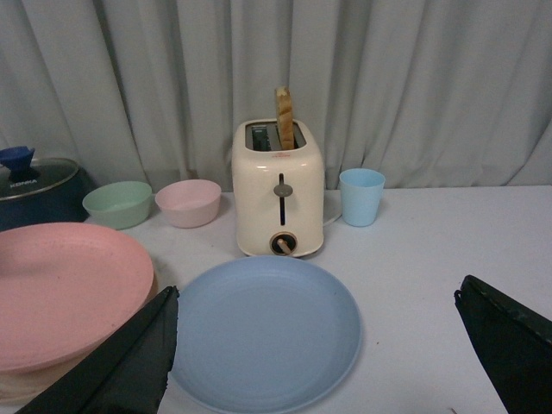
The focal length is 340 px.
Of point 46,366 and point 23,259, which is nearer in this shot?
point 46,366

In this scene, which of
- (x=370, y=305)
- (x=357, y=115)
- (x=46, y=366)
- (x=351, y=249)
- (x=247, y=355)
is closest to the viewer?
(x=46, y=366)

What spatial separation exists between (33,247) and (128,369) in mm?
513

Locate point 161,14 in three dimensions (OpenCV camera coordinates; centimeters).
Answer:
(-17.7, -30.4, 52.4)

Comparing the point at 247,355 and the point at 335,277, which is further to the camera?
the point at 335,277

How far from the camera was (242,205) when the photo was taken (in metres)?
0.477

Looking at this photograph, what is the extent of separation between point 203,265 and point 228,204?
189 millimetres

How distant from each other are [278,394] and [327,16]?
0.516m

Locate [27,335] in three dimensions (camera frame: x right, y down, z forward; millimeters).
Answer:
(-281, 141, 384)

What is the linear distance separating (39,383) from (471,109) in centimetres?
74.1

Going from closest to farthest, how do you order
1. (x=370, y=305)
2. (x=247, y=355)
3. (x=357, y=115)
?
1. (x=247, y=355)
2. (x=370, y=305)
3. (x=357, y=115)

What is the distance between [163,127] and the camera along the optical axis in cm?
63.7

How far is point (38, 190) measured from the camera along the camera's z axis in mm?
554

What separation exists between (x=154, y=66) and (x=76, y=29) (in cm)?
12.3

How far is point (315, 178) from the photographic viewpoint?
462 mm

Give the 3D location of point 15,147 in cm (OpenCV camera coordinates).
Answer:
(-49.8, -12.3, 65.0)

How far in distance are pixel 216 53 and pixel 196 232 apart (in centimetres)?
30.1

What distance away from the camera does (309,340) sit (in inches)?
15.53

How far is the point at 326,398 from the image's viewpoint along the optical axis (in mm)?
337

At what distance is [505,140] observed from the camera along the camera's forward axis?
65.9 centimetres

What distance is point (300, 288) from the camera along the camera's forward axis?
0.467 meters

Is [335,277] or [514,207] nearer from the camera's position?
[335,277]

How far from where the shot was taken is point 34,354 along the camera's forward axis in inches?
14.16
